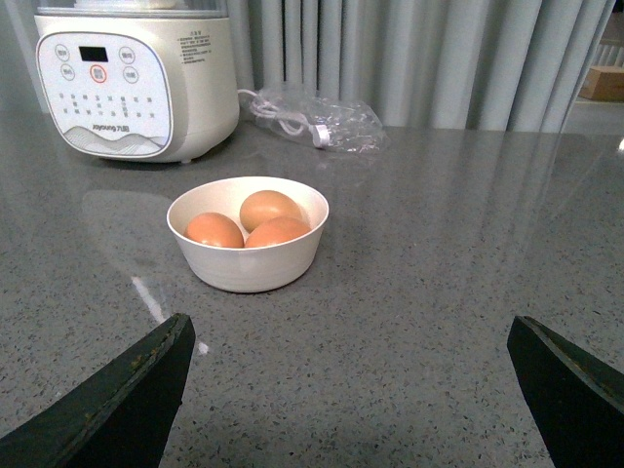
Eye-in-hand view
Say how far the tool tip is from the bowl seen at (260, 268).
0.161 m
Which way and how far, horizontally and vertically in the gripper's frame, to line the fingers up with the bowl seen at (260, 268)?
Left: 0.043 m; down: 0.076 m
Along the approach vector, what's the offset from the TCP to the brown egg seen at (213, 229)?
0.163 m
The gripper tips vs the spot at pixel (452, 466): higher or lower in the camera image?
Higher
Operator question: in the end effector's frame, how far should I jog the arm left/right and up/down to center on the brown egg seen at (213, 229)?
Left: 0.079 m; down: 0.061 m
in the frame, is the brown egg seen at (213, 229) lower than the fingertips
No
